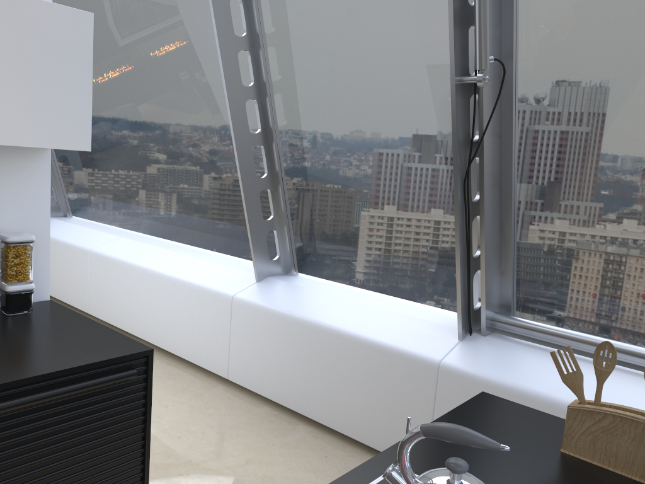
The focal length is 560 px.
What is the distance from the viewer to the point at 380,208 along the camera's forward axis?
10.9ft

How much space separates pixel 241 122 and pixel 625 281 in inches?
91.1

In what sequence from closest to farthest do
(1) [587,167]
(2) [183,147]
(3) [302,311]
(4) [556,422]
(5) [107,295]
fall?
(4) [556,422] → (1) [587,167] → (3) [302,311] → (2) [183,147] → (5) [107,295]

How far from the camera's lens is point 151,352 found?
195 centimetres

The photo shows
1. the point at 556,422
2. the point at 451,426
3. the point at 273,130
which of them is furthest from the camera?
the point at 273,130

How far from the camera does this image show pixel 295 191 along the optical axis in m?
3.74

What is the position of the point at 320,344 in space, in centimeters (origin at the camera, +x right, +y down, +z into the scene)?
(-1, 59, 320)

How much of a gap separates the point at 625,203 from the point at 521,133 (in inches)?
21.5

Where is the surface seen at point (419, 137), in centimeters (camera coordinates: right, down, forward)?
(52, -56, 297)

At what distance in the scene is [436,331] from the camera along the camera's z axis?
9.74 ft

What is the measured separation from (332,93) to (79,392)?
2169 millimetres

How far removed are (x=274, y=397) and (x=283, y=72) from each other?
79.4 inches

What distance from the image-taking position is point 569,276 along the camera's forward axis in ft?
8.82

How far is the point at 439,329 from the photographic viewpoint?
117 inches

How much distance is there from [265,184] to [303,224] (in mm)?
368

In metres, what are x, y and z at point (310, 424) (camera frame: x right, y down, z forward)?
(-0.07, 1.09, 3.33)

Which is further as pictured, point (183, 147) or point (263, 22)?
point (183, 147)

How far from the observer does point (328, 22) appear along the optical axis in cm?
311

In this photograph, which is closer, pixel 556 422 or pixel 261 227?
pixel 556 422

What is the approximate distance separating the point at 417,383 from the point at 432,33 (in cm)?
173

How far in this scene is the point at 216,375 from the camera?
13.0ft

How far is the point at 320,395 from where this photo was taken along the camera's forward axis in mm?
3227
